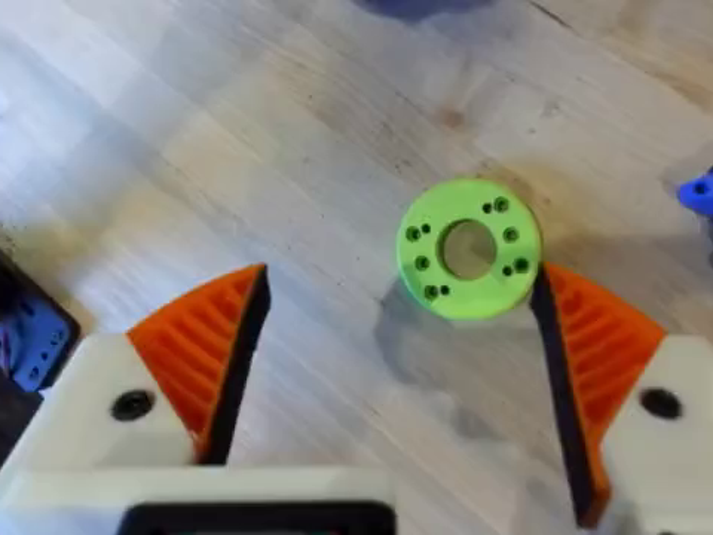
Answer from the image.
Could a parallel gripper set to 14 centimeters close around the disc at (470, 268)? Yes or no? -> Yes.
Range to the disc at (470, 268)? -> About 13.7 inches.
